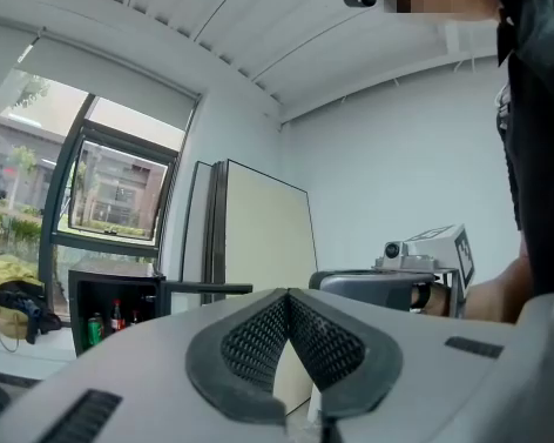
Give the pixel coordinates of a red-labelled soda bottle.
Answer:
[116, 316]

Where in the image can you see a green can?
(96, 329)

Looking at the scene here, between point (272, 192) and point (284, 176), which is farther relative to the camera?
point (284, 176)

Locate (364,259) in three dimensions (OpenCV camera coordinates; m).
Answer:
(0.609, 0.271, 1.154)

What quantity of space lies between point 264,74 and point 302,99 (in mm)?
476

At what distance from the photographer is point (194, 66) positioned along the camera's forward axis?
42.24 inches

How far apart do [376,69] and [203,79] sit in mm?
1487

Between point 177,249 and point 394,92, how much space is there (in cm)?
201.7

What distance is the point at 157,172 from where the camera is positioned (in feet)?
4.106

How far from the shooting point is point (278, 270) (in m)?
1.092

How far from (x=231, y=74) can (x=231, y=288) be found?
1720mm

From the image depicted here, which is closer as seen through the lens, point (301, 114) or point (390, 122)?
point (390, 122)

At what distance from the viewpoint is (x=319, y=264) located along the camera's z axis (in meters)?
1.368

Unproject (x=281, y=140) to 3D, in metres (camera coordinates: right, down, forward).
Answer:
(0.039, -0.884, 1.811)

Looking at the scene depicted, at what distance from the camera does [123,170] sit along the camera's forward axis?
107.7 centimetres

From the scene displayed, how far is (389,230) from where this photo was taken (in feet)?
3.505

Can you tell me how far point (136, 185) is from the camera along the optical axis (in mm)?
1155

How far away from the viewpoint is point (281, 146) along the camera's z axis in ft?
5.895

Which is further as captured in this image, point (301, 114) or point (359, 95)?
point (301, 114)
